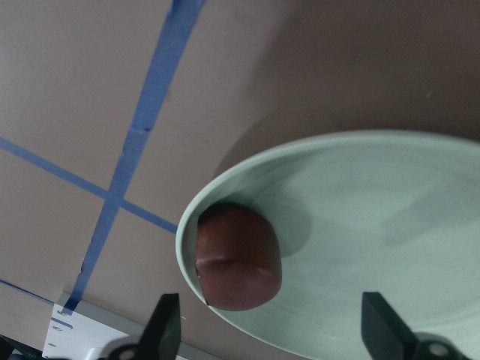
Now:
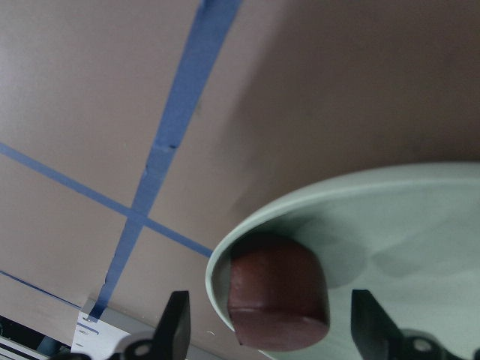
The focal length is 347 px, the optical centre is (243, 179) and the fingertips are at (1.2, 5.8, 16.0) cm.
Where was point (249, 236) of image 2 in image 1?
[213, 206]
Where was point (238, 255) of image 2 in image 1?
[203, 220]
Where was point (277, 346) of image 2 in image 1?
[237, 302]
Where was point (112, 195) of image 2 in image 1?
[91, 178]
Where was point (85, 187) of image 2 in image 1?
[66, 171]
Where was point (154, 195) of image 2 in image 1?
[129, 176]
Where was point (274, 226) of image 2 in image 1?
[234, 197]
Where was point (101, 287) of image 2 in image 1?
[77, 277]
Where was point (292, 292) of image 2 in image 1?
[247, 247]
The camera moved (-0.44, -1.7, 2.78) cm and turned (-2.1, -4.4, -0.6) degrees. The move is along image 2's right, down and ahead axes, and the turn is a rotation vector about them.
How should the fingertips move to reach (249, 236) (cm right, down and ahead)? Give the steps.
Same point in image 1: (213, 206)
Lens distortion: small
With the camera's turn undone = (213, 206) rotated by (2.1, 4.4, 0.6) degrees = (240, 193)
Parallax in y = 193 - 236 = -43 px
Pixels from centre = 193 - 179 = 14 px
Depth = (focal length * move down - pixels from centre * move ahead) / parallax = (347 * (-1.7) - 14 * 2.78) / (-43) = (-589.9 - 38.92) / (-43) = -628.82 / (-43) = 14.6 cm
Right of the camera = (x - centre x) * depth / focal length = (249 - 243) * 14.6 / 347 = 0.3 cm
Down from the camera = (y - centre y) * depth / focal length = (236 - 179) * 14.6 / 347 = 2.4 cm
Offset = (right, down, depth) - fingertips = (0.3, 2.4, 14.6) - (1.2, 5.8, 16.0) = (-0.9, -3.4, -1.4) cm
Would the fingertips close on that exact spot? no
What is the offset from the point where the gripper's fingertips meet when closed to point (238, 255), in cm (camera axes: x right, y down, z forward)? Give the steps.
Same point in image 1: (203, 220)
Lens distortion: small
With the camera's turn undone = (203, 220) rotated by (2.1, 4.4, 0.6) degrees = (230, 207)
Parallax in y = 207 - 255 = -48 px
Pixels from centre = 207 - 179 = 28 px
Depth = (focal length * move down - pixels from centre * move ahead) / parallax = (347 * (-1.7) - 28 * 2.78) / (-48) = (-589.9 - 77.84) / (-48) = -667.74 / (-48) = 13.9 cm
Right of the camera = (x - centre x) * depth / focal length = (238 - 243) * 13.9 / 347 = -0.2 cm
Down from the camera = (y - centre y) * depth / focal length = (255 - 179) * 13.9 / 347 = 3.0 cm
Offset = (right, down, depth) - fingertips = (-0.2, 3.0, 13.9) - (1.2, 5.8, 16.0) = (-1.4, -2.8, -2.1) cm
Would the fingertips close on that exact spot? no
